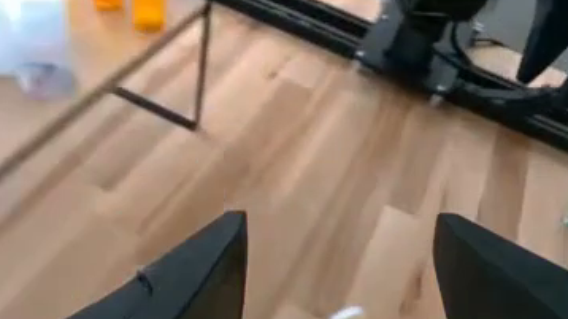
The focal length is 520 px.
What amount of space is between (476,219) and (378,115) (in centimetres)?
16.4

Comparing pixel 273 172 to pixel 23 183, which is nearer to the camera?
pixel 23 183

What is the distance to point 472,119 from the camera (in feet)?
2.031

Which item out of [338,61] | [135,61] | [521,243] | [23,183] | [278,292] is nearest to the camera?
[135,61]

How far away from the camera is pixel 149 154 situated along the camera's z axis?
0.497m

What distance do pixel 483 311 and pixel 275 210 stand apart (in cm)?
39.7

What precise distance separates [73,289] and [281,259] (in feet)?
0.542

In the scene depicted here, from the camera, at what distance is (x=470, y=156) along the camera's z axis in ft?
1.880

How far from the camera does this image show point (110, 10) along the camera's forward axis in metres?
0.393

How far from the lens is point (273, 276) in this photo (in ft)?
1.417

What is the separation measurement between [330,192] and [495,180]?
0.633 feet

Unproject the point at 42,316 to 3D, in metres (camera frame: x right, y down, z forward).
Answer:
(-0.175, 0.114, 0.379)

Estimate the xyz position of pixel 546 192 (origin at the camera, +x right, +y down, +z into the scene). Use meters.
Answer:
(0.289, 0.037, 0.554)

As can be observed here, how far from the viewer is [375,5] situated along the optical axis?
75.8cm

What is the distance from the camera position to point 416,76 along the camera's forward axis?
2.043 ft

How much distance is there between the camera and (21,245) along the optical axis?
41.4 cm

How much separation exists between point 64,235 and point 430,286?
12.33 inches

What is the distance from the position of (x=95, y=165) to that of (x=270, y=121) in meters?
0.183

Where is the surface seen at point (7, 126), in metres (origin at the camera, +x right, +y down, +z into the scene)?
(-0.160, -0.019, 0.301)

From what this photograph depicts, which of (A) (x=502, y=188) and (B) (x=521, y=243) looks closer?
(B) (x=521, y=243)

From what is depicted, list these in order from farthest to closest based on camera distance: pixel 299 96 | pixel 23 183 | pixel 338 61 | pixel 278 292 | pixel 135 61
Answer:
pixel 338 61
pixel 299 96
pixel 23 183
pixel 278 292
pixel 135 61

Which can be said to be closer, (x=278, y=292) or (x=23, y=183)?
(x=278, y=292)

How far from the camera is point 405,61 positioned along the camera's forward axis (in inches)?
24.76
